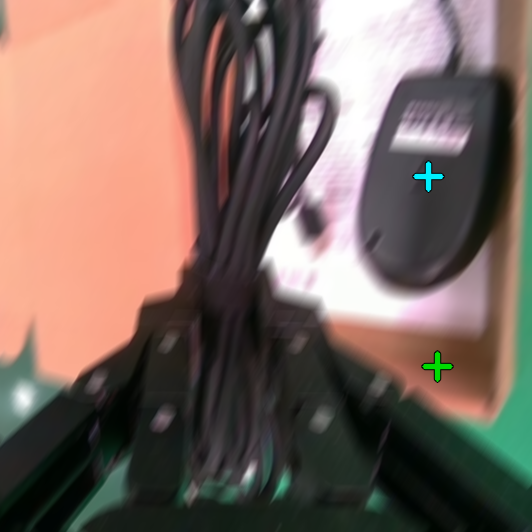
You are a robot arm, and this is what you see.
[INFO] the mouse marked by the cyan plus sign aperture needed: 6.2 cm
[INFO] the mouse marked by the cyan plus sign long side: 10.7 cm
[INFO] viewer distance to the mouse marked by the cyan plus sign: 23.2 cm
